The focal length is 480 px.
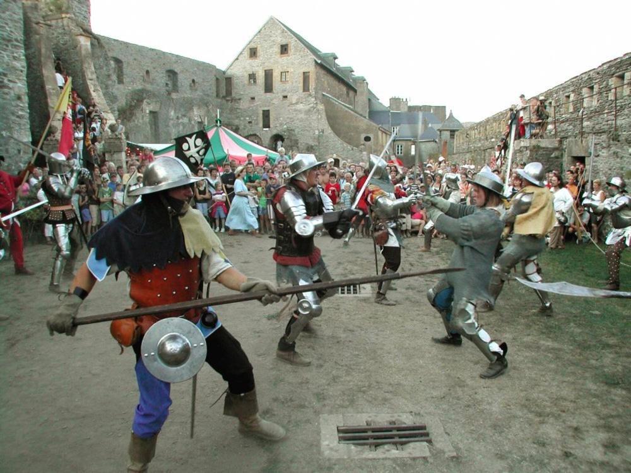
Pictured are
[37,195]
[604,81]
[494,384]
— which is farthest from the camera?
[604,81]

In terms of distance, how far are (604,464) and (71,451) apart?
130 inches

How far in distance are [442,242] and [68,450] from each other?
33.2ft

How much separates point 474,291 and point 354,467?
1812 millimetres

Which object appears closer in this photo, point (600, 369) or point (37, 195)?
point (600, 369)

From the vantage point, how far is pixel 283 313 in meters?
5.77

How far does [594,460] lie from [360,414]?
4.94ft

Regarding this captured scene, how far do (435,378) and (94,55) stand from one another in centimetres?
2194

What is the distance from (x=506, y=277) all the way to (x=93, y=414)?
4.35 meters

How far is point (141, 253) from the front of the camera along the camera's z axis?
270 centimetres

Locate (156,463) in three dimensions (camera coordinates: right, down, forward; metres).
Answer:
(-0.98, 1.40, 2.96)

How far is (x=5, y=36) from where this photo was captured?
13.1 meters

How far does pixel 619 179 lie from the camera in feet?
21.5

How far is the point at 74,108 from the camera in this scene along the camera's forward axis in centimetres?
1592

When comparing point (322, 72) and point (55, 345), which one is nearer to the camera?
point (55, 345)

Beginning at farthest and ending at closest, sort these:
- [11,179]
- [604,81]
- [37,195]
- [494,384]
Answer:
1. [604,81]
2. [37,195]
3. [11,179]
4. [494,384]

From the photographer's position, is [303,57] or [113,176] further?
[303,57]

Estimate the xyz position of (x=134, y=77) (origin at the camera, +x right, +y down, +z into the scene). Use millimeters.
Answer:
(-11516, -10114, 30453)

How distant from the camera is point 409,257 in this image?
975cm

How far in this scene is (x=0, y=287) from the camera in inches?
279

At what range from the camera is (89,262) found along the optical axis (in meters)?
2.67

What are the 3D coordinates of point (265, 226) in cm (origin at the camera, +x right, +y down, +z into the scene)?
(-137, -29, 1330)

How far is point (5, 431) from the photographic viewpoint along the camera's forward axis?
10.7 ft
